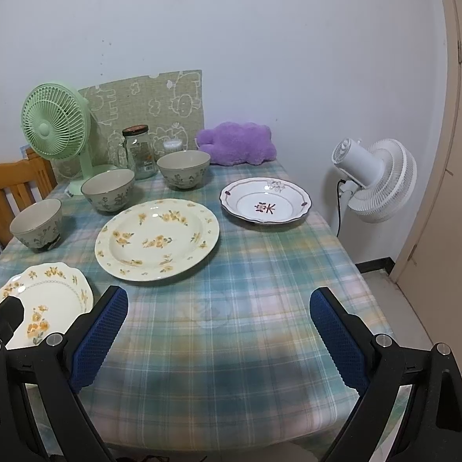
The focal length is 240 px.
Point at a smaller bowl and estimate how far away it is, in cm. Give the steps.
Location: (177, 172)
Edges: (159, 169), (206, 169)
Size in pixels = 206 - 159 = 47 px
Actual size ≈ 10.1 cm
Depth = focal length · actual size / size in pixels = 240 · 10.1 / 47 = 51.6 cm
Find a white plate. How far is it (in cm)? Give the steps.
Location: (157, 239)
Edges: (96, 259), (217, 220)
Size in pixels = √((217 - 96)² + (259 - 220)²) = 127 px
Actual size ≈ 20.1 cm
Depth = focal length · actual size / size in pixels = 240 · 20.1 / 127 = 38.0 cm
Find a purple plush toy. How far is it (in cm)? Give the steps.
Location: (231, 144)
Edges: (197, 144), (271, 142)
Size in pixels = √((271 - 197)² + (144 - 142)²) = 74 px
Actual size ≈ 21.2 cm
Depth = focal length · actual size / size in pixels = 240 · 21.2 / 74 = 68.8 cm
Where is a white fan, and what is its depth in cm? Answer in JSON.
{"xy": [381, 172], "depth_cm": 58.6}
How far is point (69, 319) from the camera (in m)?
0.261
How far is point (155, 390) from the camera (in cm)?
20.1
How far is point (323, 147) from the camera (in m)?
0.752
